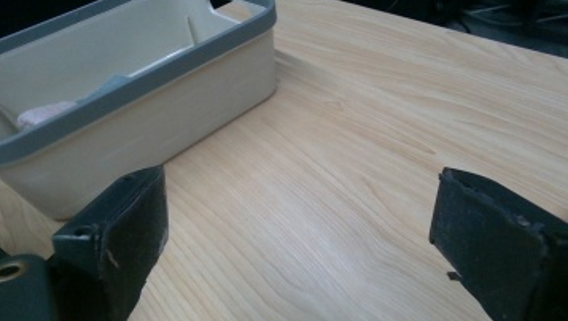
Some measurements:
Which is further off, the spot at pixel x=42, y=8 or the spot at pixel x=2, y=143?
spot at pixel x=42, y=8

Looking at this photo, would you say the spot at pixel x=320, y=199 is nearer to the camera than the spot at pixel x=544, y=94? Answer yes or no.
yes

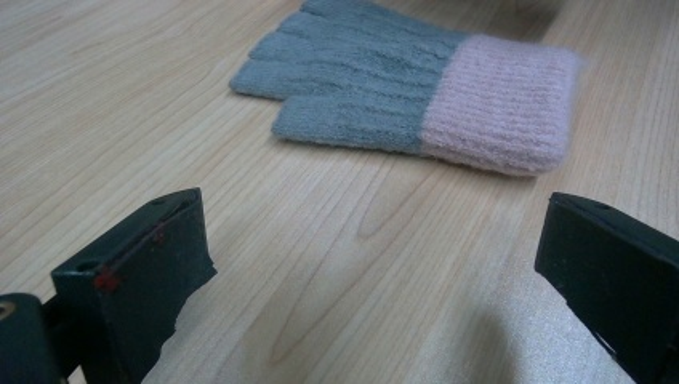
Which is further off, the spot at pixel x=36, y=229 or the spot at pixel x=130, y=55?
spot at pixel x=130, y=55

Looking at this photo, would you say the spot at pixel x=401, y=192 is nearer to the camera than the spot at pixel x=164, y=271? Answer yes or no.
no

